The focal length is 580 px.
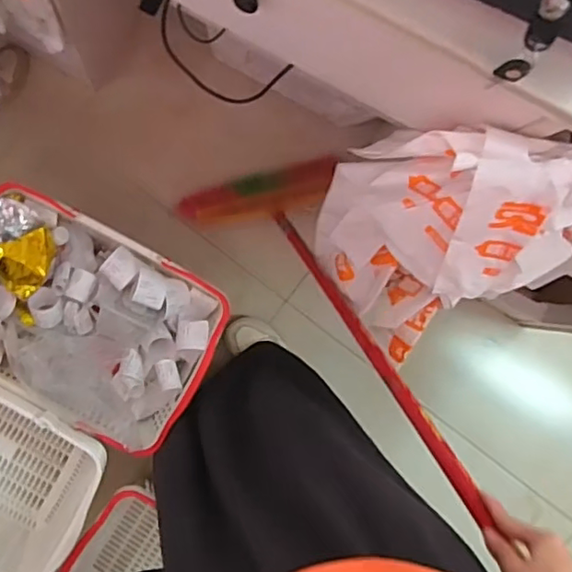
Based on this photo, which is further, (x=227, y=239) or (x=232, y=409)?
(x=227, y=239)

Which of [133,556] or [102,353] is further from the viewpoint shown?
[133,556]

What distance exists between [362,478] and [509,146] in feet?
1.18

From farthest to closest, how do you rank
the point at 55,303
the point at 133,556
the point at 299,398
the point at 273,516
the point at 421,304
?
the point at 133,556 → the point at 55,303 → the point at 299,398 → the point at 421,304 → the point at 273,516

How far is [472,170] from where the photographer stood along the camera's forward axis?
2.021 ft

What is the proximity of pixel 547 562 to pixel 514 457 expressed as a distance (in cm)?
92.5

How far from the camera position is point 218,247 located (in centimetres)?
121.9

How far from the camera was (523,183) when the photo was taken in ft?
1.95

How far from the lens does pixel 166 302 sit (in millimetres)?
962

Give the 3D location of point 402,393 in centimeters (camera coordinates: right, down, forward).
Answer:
(13.0, 13.1, 75.1)

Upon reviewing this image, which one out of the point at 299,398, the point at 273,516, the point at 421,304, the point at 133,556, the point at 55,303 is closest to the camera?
the point at 273,516

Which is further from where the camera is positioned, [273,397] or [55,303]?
[55,303]

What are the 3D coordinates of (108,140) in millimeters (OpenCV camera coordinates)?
(-383, -307, 1170)

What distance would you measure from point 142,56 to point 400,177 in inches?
27.58

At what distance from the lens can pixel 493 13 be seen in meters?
0.51

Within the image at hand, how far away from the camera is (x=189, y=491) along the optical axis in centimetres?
72.9

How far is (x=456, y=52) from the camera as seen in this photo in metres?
0.54

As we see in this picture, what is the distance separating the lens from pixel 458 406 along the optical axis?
57.53 inches

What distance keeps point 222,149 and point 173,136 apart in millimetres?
108

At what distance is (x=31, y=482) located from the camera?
3.502ft

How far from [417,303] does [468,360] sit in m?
0.71

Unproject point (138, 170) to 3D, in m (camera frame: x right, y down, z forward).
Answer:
(-0.325, -0.247, 1.201)

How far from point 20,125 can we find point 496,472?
3.978ft
